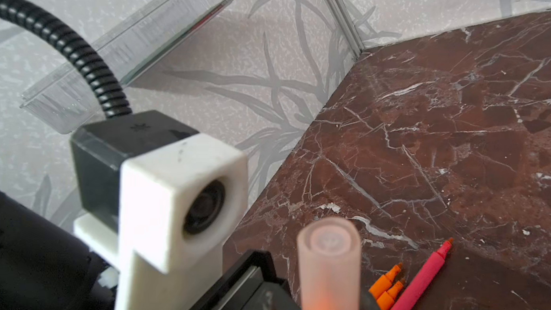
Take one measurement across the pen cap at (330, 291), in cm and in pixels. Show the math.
True span ≈ 1.5 cm
Opposite edges: (300, 294), (359, 290)
Span in the image = √((359 − 300)² + (294 − 290)²) = 59 px
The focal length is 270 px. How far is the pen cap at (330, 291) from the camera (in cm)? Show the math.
Distance from the camera = focal length × true span ÷ span in the image = 270 × 1.5 ÷ 59 = 6.9 cm
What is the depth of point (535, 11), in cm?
50.4
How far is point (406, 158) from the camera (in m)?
0.444
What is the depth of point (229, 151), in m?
0.087
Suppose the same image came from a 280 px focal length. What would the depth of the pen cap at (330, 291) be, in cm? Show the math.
Distance from the camera = focal length × true span ÷ span in the image = 280 × 1.5 ÷ 59 = 7.1 cm
